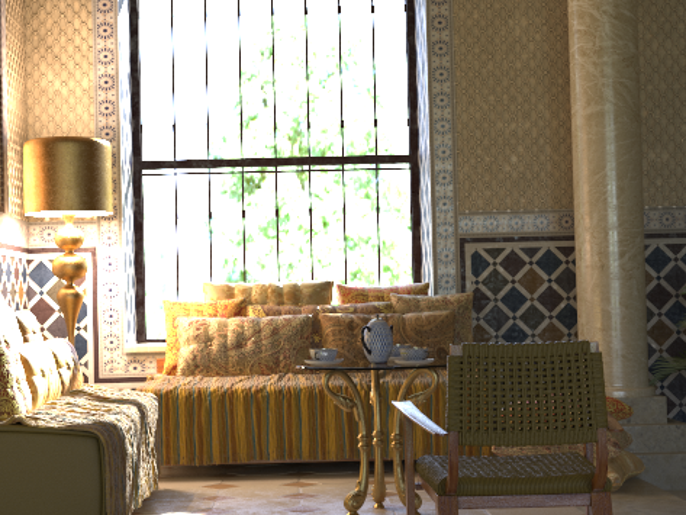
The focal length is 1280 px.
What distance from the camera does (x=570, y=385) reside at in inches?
207

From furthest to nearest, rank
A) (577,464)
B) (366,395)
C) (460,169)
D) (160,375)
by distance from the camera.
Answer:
(460,169)
(160,375)
(366,395)
(577,464)

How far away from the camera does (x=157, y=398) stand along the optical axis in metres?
9.74

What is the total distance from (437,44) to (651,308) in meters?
3.09

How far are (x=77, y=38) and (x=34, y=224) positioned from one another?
174 centimetres

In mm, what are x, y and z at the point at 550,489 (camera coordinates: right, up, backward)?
(863, -968, -5393)

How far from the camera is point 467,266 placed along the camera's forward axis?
11719mm

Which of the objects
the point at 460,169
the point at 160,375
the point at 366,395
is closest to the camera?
the point at 366,395

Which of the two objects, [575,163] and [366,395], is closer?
[366,395]

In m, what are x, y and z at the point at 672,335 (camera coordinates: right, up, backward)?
(2.98, -0.71, -11.78)

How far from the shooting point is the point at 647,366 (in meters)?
11.0

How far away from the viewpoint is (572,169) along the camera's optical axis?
11.8 meters

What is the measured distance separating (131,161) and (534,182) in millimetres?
3849

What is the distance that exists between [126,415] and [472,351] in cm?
338

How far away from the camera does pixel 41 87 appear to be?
38.1 ft

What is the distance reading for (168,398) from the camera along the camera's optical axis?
10.2m

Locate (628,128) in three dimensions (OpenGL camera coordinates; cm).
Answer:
(239, 108, -1092)

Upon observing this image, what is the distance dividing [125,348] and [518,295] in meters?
3.59

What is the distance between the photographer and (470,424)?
206 inches

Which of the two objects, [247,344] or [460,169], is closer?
[247,344]

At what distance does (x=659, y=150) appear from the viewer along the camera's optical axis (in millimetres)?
11845

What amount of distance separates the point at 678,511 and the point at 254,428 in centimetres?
345
